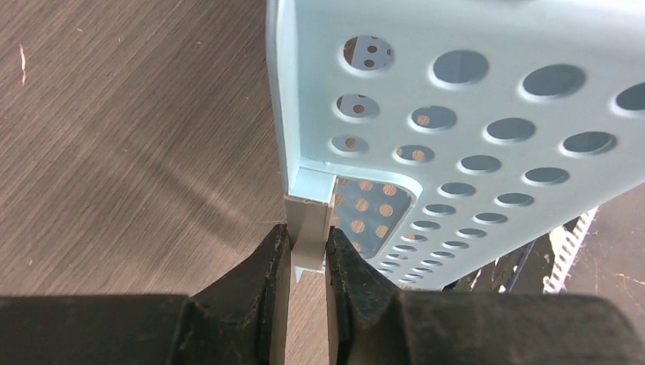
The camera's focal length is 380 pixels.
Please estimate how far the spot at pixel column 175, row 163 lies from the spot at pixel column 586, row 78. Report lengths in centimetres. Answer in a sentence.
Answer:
The Euclidean distance from the spot at pixel column 175, row 163 to the spot at pixel column 586, row 78 measures 26 centimetres.
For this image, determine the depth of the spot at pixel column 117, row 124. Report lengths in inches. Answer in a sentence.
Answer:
Looking through the camera, the spot at pixel column 117, row 124 is about 10 inches away.
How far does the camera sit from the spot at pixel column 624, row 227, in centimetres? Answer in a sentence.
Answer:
In camera coordinates, the spot at pixel column 624, row 227 has a depth of 47 centimetres.
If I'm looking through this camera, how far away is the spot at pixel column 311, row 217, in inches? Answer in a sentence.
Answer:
In camera coordinates, the spot at pixel column 311, row 217 has a depth of 5 inches.
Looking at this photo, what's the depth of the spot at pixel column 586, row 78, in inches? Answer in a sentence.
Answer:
Looking through the camera, the spot at pixel column 586, row 78 is about 3 inches away.
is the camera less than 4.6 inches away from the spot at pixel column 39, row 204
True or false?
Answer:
false
